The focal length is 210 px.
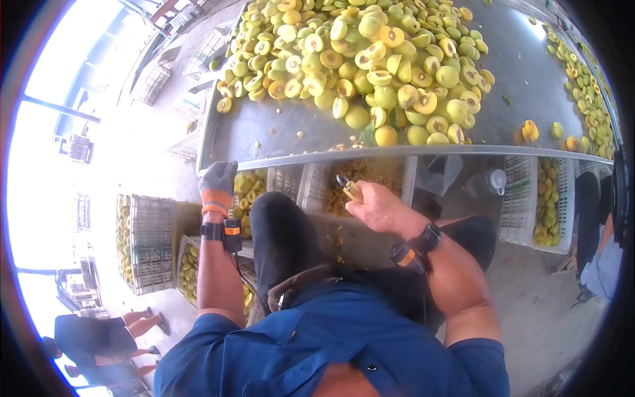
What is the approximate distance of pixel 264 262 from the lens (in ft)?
1.60

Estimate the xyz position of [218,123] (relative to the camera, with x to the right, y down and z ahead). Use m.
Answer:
(-0.374, -0.275, 0.660)

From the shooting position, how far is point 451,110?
0.38 metres

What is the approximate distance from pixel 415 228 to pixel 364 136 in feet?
0.94

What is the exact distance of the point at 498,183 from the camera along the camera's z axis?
20.64 inches

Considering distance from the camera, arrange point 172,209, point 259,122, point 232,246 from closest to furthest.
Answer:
point 232,246 → point 259,122 → point 172,209

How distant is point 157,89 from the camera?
1.70 metres

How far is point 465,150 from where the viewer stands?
0.38 metres

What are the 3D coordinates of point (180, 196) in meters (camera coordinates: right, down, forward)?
(-0.989, -0.003, 1.222)

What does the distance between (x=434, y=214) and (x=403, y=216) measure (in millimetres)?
485

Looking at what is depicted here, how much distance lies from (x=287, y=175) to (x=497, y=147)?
0.79 metres

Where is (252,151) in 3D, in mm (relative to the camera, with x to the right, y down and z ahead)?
(-205, -140, 601)

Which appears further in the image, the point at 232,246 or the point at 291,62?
the point at 291,62

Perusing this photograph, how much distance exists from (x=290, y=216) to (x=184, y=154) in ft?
3.59

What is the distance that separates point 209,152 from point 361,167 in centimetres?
63.9

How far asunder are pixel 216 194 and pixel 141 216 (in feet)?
2.23

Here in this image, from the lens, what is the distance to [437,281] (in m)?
0.29

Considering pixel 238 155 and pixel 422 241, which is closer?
pixel 422 241

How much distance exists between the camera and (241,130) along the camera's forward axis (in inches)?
24.70

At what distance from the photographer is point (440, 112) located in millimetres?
411

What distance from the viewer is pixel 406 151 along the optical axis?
0.42m

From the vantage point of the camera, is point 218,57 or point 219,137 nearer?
point 219,137

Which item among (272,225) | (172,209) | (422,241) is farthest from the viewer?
(172,209)
